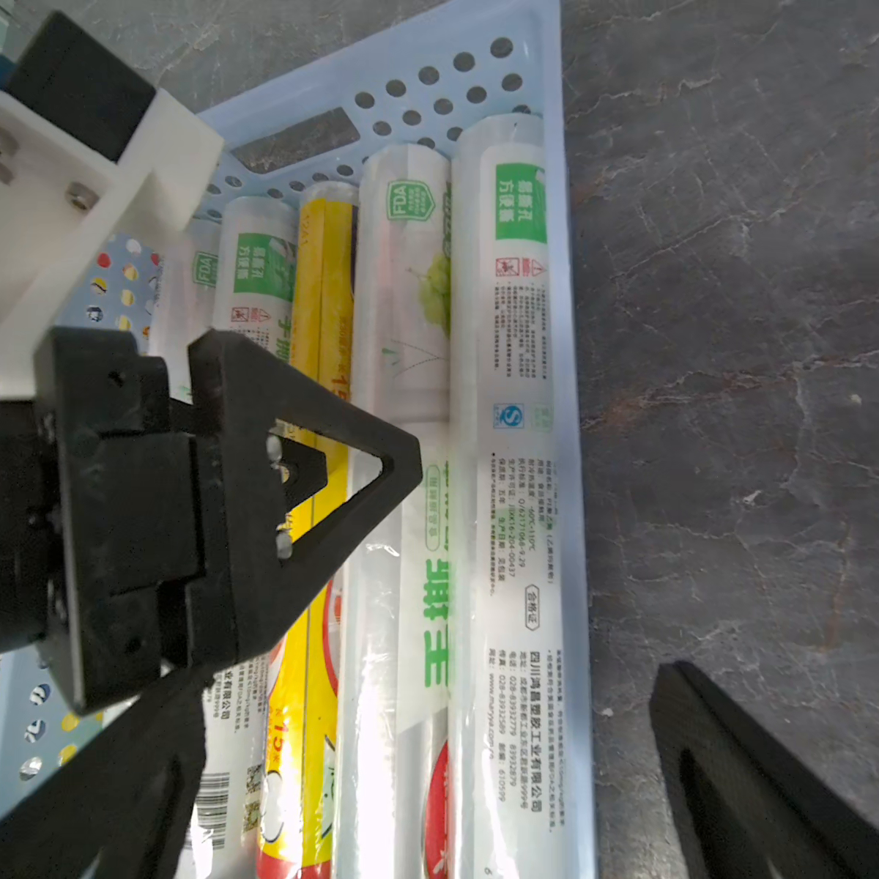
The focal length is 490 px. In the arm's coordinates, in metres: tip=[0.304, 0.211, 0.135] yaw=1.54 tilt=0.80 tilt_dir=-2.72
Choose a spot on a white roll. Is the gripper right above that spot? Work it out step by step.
White roll: at (506, 584)
Going straight down, the gripper lands at: (524, 645)
Error right in the picture ≈ -0.006 m
Error up in the picture ≈ 0.018 m
Picture right, in the arm's axes = (cos(yaw), sin(yaw)) = (cos(1.54), sin(1.54)) = (0.031, 1.000)
Picture up, in the arm's axes = (-sin(yaw), cos(yaw)) = (-1.000, 0.031)
Move = error right × picture right + error up × picture up = -0.006 × (0.031, 1.000) + 0.018 × (-1.000, 0.031) = (-0.018, -0.005) m
Goal = tip + move = (0.304, 0.211) + (-0.018, -0.005) = (0.286, 0.206) m
Length of the move = √((-0.018)² + (-0.005)²) = 0.019 m
Lined up (within 0.02 m)? 0.019 < 0.02, so yes
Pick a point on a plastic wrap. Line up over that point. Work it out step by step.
Plastic wrap: at (394, 694)
Going straight down, the gripper lands at: (524, 645)
Error right in the picture ≈ -0.053 m
Error up in the picture ≈ -0.022 m
Picture right, in the arm's axes = (cos(yaw), sin(yaw)) = (cos(1.54), sin(1.54)) = (0.031, 1.000)
Picture up, in the arm's axes = (-sin(yaw), cos(yaw)) = (-1.000, 0.031)
Move = error right × picture right + error up × picture up = -0.053 × (0.031, 1.000) + (-0.022) × (-1.000, 0.031) = (0.020, -0.054) m
Goal = tip + move = (0.304, 0.211) + (0.020, -0.054) = (0.324, 0.157) m
Length of the move = √(0.020² + (-0.054)²) = 0.058 m
Lined up before moving (within 0.02 m)? 0.058 ≥ 0.02, so no
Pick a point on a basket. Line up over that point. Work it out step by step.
Basket: at (491, 47)
Going straight down, the gripper lands at: (524, 645)
Error right in the picture ≈ 0.004 m
Error up in the picture ≈ 0.198 m
Picture right, in the arm's axes = (cos(yaw), sin(yaw)) = (cos(1.54), sin(1.54)) = (0.031, 1.000)
Picture up, in the arm's axes = (-sin(yaw), cos(yaw)) = (-1.000, 0.031)
Move = error right × picture right + error up × picture up = 0.004 × (0.031, 1.000) + 0.198 × (-1.000, 0.031) = (-0.198, 0.010) m
Goal = tip + move = (0.304, 0.211) + (-0.198, 0.010) = (0.106, 0.221) m
Length of the move = √((-0.198)² + 0.010²) = 0.198 m
Lined up before moving (within 0.02 m)? 0.198 ≥ 0.02, so no
